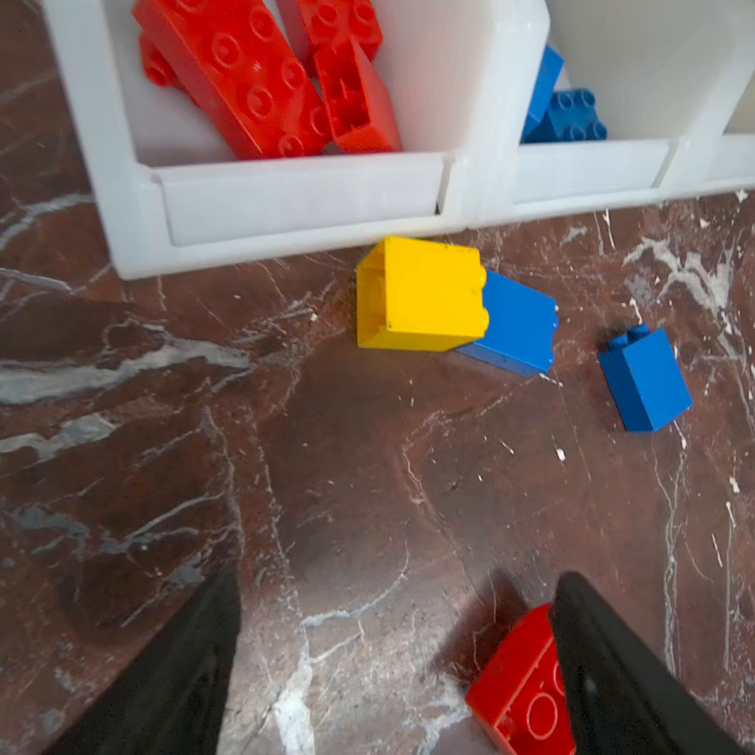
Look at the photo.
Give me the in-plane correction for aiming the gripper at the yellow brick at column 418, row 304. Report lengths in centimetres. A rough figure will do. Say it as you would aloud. one centimetre to the right; two centimetres up
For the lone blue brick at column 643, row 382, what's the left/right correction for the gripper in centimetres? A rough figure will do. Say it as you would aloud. twelve centimetres to the right
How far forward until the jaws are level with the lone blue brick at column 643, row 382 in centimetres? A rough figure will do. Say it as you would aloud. thirteen centimetres
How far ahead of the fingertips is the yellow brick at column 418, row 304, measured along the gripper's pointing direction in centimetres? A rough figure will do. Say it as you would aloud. nine centimetres
